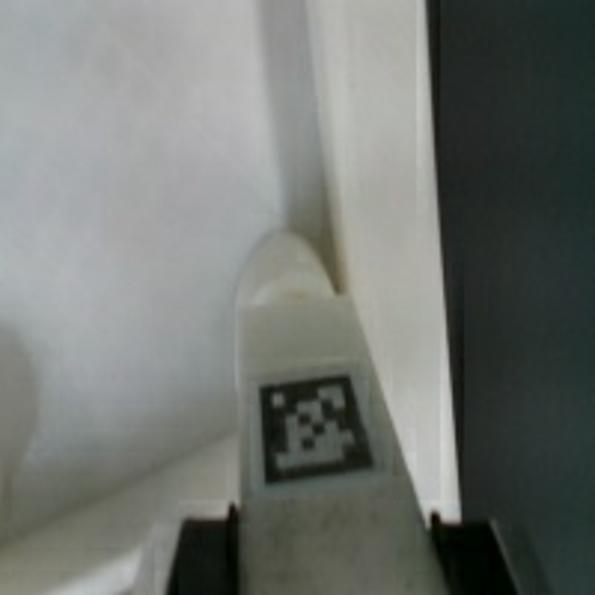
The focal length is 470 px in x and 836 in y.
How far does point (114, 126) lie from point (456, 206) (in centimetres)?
11.1

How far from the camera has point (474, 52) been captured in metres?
0.152

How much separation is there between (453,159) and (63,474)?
0.144 meters

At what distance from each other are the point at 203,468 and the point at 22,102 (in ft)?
0.273

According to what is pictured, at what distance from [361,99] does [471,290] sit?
0.069 m

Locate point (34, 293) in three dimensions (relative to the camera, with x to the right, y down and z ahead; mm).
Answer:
(-82, -1, 148)

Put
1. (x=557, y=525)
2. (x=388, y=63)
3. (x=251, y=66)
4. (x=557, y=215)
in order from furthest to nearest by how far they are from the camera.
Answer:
(x=557, y=525) → (x=557, y=215) → (x=251, y=66) → (x=388, y=63)

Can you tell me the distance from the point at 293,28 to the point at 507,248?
8.7 centimetres

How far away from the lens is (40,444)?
15.6 cm

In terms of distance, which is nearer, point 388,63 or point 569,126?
point 388,63

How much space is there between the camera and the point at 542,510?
0.188 meters

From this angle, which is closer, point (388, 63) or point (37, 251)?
point (388, 63)

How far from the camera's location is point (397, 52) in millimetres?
121

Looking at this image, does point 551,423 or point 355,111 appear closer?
point 355,111

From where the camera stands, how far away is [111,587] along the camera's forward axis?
14.5 centimetres

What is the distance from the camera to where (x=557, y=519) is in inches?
7.45

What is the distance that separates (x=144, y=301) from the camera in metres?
0.152

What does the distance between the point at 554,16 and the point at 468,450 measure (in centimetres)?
9.0

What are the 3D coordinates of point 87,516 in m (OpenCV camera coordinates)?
(-0.072, 0.042, 0.162)

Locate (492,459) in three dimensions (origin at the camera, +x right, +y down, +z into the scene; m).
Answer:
(0.075, 0.035, 0.180)

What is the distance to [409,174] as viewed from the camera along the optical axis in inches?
5.02

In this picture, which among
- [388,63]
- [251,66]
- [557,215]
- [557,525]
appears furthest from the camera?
[557,525]

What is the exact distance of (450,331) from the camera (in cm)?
16.9
